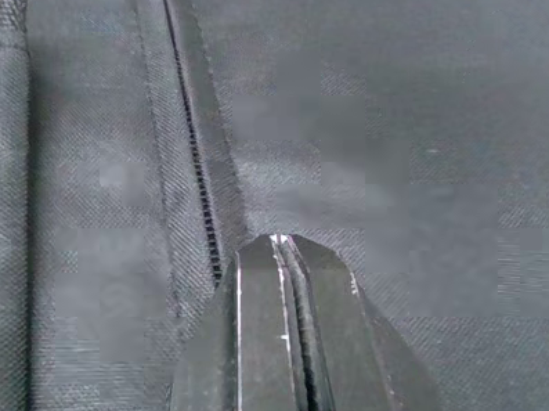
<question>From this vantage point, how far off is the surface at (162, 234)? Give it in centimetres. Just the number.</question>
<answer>11.3</answer>
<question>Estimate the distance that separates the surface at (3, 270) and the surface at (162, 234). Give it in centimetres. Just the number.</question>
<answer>3.2</answer>
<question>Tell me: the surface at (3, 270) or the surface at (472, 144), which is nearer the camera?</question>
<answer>surface at (3, 270)</answer>
